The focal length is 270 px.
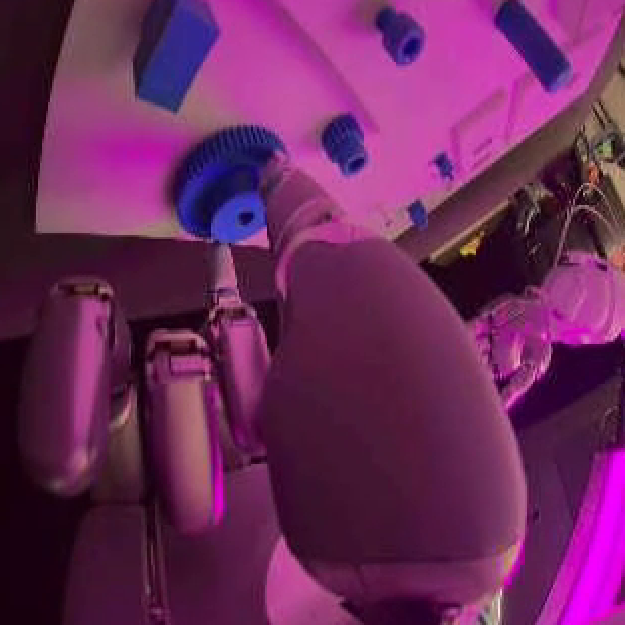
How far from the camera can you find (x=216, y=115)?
3.55 inches

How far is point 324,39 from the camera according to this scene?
7.1 cm

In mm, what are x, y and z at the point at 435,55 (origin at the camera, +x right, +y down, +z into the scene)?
(58, -94, 96)

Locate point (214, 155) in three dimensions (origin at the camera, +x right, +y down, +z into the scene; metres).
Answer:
(-0.039, -0.050, 0.097)

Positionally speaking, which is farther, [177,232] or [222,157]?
[177,232]

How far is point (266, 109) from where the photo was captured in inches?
3.93

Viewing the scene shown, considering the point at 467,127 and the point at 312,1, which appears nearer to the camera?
the point at 312,1

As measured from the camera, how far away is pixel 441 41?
89mm

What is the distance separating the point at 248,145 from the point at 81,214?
7.9cm

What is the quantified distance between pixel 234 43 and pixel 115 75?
3.9 cm

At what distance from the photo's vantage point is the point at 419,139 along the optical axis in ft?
0.568

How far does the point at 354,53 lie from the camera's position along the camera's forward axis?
81mm

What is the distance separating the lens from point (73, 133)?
62 mm

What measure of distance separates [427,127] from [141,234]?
18.7 cm

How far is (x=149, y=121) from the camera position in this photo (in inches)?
3.03

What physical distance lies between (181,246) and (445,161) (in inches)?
8.62

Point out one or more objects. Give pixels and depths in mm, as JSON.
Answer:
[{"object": "gear", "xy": [228, 181], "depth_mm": 108}]

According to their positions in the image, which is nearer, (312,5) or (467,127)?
(312,5)
